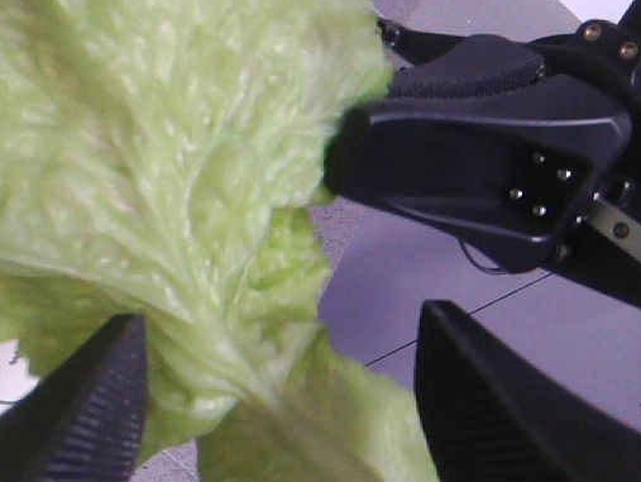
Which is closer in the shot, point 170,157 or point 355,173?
point 170,157

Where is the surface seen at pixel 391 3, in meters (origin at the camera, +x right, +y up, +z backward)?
(0.105, 0.351, -0.906)

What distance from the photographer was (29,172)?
4.58 inches

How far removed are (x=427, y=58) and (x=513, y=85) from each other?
0.061 meters

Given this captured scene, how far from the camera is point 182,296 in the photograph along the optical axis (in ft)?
0.422

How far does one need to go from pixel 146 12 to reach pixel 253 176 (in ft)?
0.130

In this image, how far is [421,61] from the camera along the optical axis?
0.743ft

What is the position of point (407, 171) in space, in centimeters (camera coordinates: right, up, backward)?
(2.1, 1.7, -15.3)

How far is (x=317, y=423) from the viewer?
133 millimetres

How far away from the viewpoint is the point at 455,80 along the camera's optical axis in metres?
0.162

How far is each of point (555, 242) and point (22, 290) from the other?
139 millimetres

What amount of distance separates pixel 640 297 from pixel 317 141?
0.102m

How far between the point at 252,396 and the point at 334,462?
2.1cm

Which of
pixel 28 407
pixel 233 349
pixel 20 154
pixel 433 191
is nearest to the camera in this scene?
pixel 28 407

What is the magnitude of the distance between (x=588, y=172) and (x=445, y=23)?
0.840m

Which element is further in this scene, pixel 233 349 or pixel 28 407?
pixel 233 349

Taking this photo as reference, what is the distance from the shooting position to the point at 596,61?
18.0cm

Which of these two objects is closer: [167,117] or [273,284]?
[167,117]

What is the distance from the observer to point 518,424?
0.082 meters

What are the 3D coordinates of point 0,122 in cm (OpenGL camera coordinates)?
(-6.2, 2.3, -11.6)

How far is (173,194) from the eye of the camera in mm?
125

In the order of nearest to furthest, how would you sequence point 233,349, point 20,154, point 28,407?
point 28,407 → point 20,154 → point 233,349

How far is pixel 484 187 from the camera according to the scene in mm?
171
